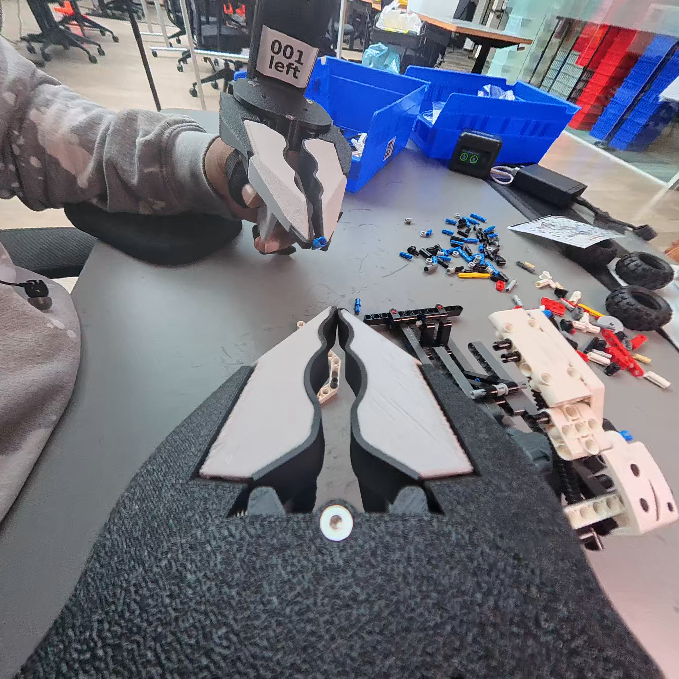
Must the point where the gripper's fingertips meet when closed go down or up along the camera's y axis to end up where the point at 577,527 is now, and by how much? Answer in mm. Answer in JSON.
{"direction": "down", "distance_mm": 97}

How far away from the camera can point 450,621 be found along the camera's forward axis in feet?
0.134

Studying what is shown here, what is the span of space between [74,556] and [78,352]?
13.4 centimetres

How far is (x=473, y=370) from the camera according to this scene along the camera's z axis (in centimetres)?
23.2

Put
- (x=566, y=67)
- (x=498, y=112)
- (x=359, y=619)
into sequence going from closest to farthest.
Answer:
(x=359, y=619)
(x=498, y=112)
(x=566, y=67)

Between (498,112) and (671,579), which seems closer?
(671,579)

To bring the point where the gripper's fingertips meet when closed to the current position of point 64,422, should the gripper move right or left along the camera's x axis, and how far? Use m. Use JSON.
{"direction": "left", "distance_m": 0.178}

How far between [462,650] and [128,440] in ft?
0.692

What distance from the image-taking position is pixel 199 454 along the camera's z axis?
6.7 centimetres

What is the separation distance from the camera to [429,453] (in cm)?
6.8

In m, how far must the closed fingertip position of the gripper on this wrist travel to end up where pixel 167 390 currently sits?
0.145

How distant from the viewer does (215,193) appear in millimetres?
259

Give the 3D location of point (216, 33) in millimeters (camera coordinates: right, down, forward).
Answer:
(-1006, -2514, 2340)

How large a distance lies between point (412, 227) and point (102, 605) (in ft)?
1.388

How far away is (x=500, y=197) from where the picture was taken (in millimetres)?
488

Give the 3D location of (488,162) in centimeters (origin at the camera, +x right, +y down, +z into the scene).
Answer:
(26.5, -31.7, 50.8)

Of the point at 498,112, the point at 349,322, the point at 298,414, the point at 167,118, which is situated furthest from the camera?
the point at 498,112

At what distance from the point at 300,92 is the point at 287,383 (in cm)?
25.6

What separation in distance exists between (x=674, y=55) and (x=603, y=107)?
739 millimetres

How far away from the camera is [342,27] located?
5.927 feet

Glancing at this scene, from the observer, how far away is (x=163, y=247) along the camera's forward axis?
281 millimetres

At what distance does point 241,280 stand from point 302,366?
22.1cm

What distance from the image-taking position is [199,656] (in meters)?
0.038

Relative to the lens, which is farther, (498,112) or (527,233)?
(498,112)

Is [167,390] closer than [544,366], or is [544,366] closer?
[544,366]

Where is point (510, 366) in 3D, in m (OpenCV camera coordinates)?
(0.156, 0.025, 0.259)

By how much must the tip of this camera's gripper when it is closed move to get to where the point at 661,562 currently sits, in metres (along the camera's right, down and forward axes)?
(0.199, 0.152, 0.023)
